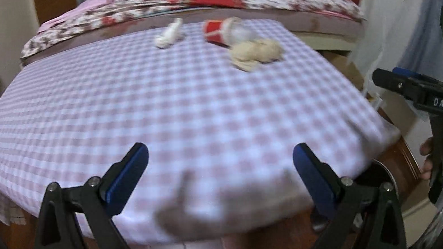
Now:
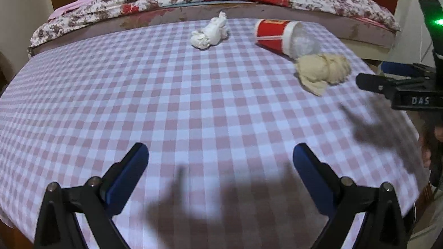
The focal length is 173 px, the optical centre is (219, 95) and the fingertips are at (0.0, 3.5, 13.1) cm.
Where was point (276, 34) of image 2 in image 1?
[216, 29]
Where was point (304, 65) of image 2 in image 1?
[235, 49]
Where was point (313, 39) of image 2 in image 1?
[250, 30]
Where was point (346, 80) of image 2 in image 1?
[280, 59]
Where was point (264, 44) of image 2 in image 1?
[210, 39]
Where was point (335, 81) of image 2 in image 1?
[265, 60]
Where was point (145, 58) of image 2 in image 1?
[120, 58]
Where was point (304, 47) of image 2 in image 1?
[240, 37]
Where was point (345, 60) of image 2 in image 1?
[277, 43]
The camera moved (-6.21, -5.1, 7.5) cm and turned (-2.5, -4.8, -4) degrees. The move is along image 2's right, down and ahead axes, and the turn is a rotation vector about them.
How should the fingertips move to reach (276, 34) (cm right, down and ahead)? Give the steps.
Match in image 1: (216, 29)
Lens distortion: too large to triangulate
Depth by eye: about 27.0 cm
Right of the camera: about 9.8 cm
Down from the camera: about -10.5 cm
From the fingertips = (right, down, depth) - fingertips = (9.8, -10.5, 27.0) - (0.0, 3.5, 13.1) = (9.8, -14.0, 13.9) cm
Would closing now pinch that exact spot? no
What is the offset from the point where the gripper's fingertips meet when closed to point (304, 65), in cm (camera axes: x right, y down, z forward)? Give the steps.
Match in image 1: (235, 49)
Lens distortion: too large to triangulate
Depth by eye: about 23.0 cm
Right of the camera: about 12.5 cm
Down from the camera: about -4.4 cm
From the fingertips = (right, down, depth) - fingertips = (12.5, -4.4, 23.0) - (0.0, 3.5, 13.1) = (12.5, -7.9, 9.9) cm
Would closing now pinch that exact spot? no
